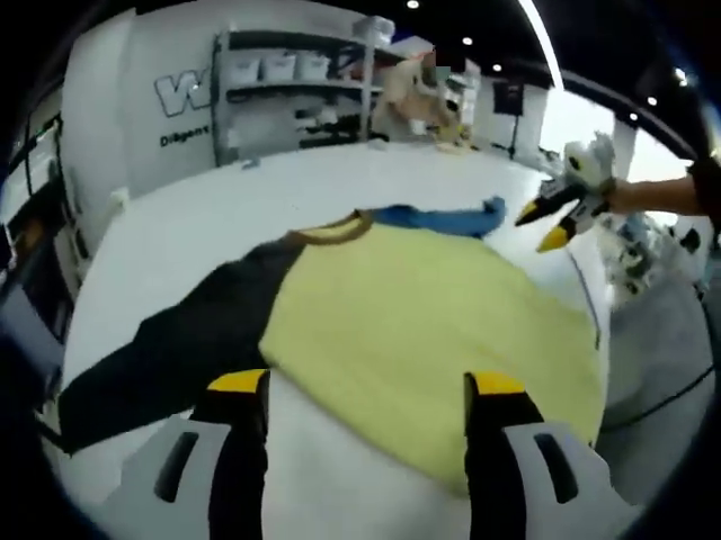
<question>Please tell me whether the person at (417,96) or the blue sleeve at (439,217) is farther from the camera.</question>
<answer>person</answer>
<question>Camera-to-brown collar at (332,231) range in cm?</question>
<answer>36</answer>
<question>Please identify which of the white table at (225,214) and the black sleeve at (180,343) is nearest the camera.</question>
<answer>black sleeve</answer>
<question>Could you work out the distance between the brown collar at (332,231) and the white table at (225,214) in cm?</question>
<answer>24</answer>
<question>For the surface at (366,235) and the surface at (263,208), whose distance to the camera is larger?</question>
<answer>surface at (263,208)</answer>
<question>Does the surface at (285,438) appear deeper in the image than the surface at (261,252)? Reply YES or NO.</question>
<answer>NO</answer>
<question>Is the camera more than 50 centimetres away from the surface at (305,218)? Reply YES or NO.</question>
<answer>NO</answer>
